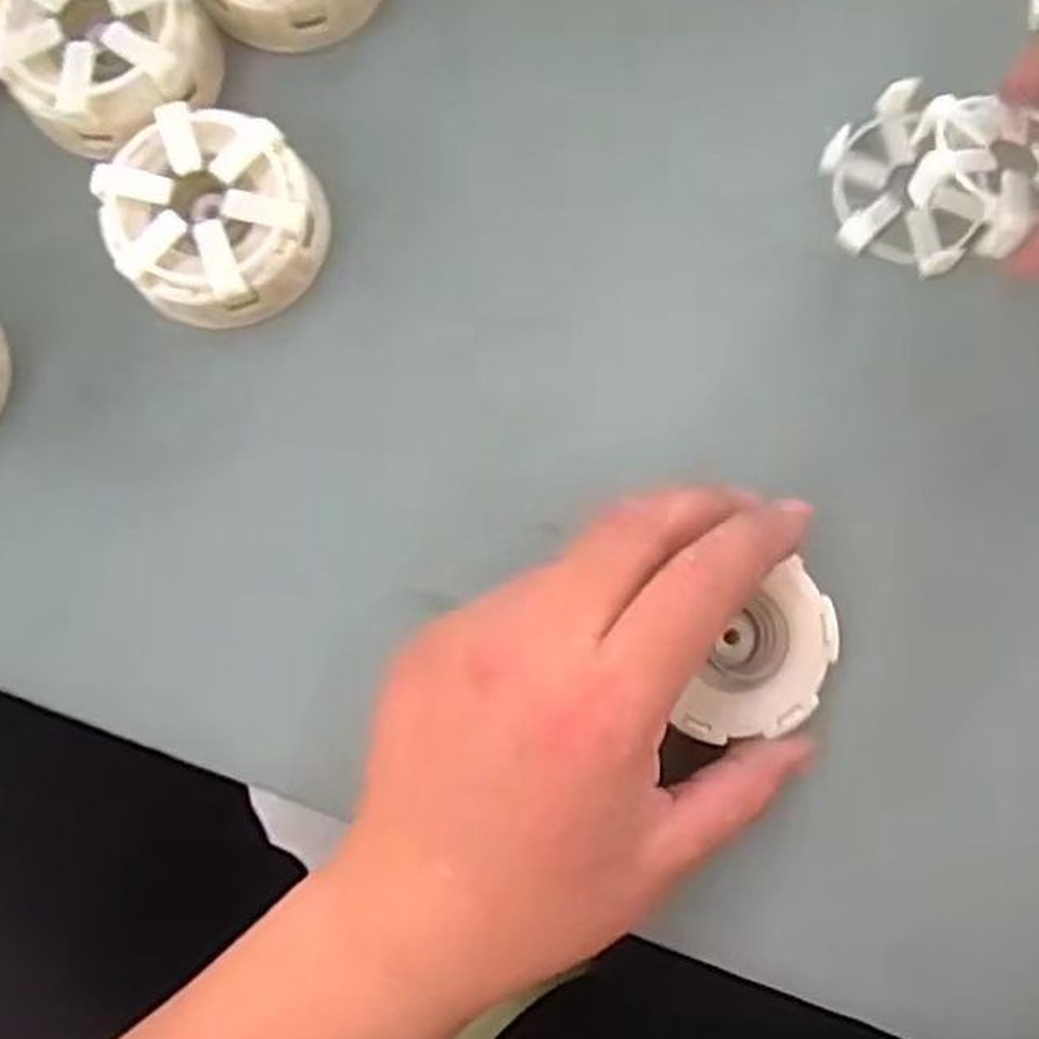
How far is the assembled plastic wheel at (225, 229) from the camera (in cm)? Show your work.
Opposite edges: (98, 215), (331, 215)
Actual span: about 7.2 cm
Span in pixels = 331 - 98 = 233 px
Focal length: about 960 px
Distance = focal length * actual span / span in pixels = 960 * 7.2 / 233 = 29.7 cm
